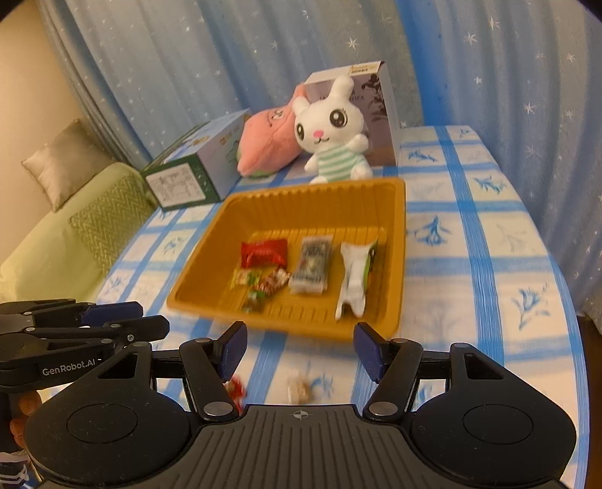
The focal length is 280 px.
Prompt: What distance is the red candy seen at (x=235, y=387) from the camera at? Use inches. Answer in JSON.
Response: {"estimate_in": 11.1}

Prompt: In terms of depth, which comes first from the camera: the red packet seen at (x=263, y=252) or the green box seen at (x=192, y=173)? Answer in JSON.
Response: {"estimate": "red packet"}

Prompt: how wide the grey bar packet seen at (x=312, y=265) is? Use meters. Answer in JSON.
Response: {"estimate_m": 0.038}

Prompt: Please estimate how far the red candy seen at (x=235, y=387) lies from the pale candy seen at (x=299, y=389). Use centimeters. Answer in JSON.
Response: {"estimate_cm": 7.5}

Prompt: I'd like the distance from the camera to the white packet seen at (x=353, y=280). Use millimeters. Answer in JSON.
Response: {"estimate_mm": 309}

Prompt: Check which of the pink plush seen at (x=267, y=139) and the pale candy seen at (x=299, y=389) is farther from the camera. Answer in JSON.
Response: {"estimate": "pink plush"}

